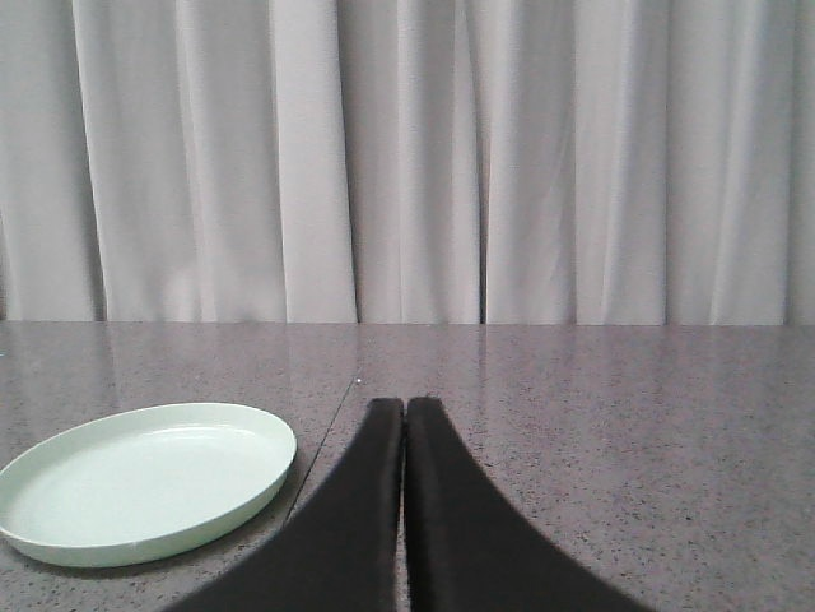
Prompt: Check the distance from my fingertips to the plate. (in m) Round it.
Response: 0.36 meters

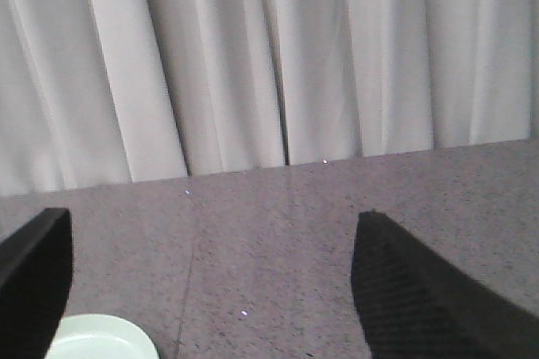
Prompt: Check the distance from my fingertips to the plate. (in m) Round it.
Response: 0.44 meters

